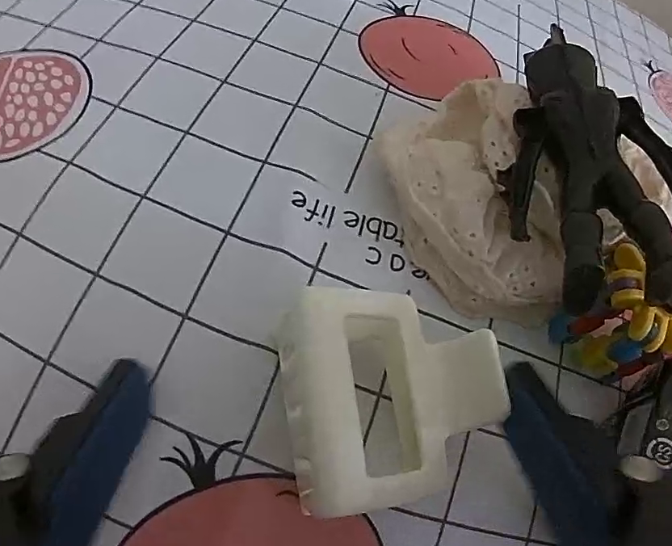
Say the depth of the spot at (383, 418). Approx. 13.0 cm
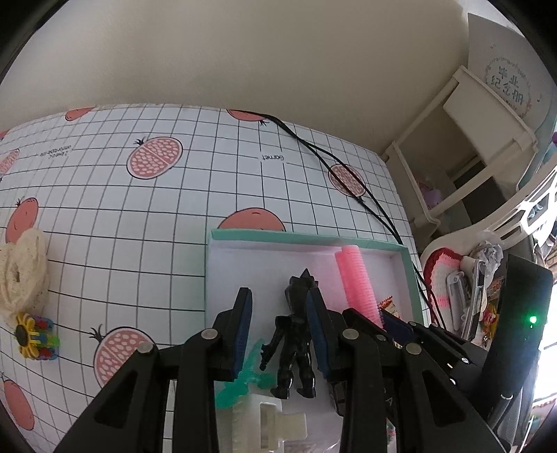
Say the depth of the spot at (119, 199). Approx. 16.4 cm
